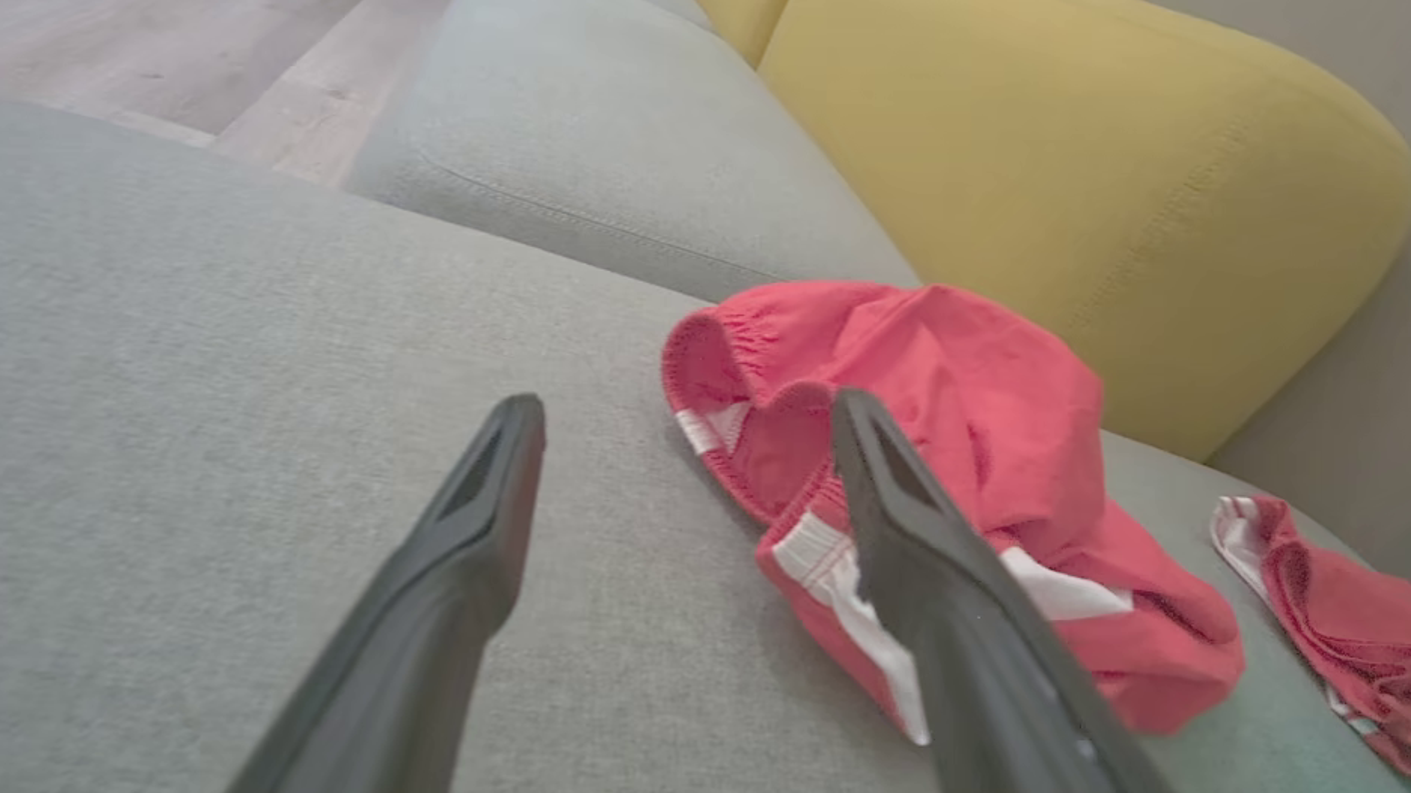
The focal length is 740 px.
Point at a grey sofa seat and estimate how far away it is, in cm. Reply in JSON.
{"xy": [585, 133], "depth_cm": 64.4}
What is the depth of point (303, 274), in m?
0.309
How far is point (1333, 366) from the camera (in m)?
0.722
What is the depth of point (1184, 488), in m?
0.511
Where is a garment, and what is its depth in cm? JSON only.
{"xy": [993, 399], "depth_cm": 29.7}
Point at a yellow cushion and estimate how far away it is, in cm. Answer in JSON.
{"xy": [1113, 166], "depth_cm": 65.0}
